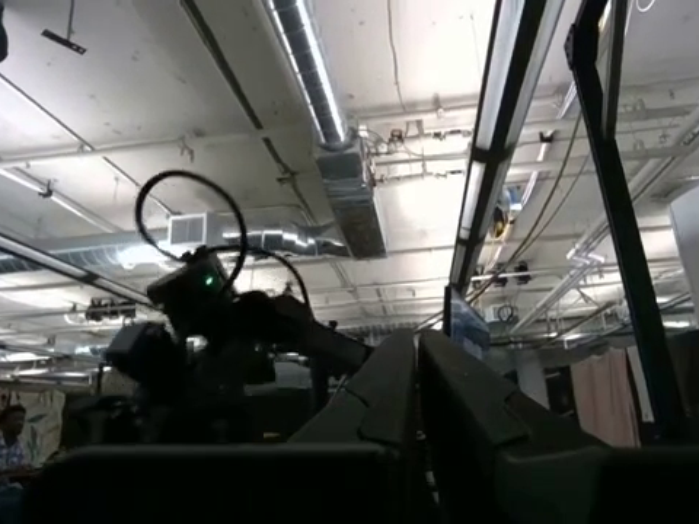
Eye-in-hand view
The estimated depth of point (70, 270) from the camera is 3667 millimetres.
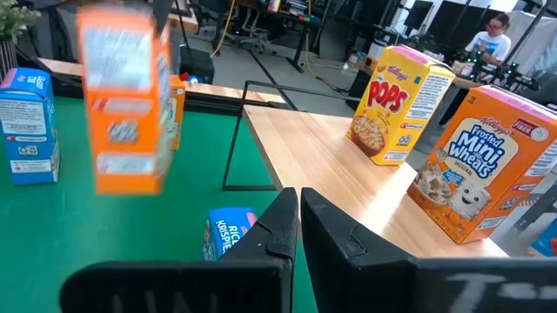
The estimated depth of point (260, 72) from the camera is 3852 millimetres.
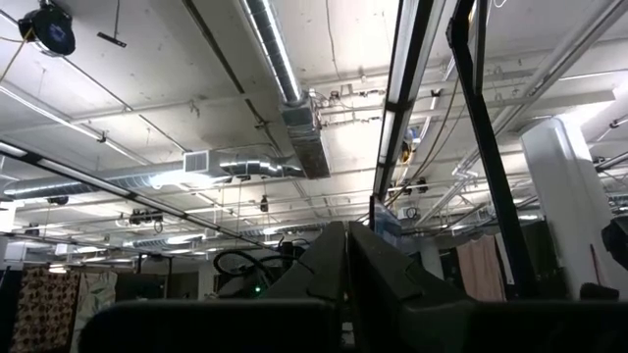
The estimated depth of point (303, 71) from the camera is 2549 millimetres.
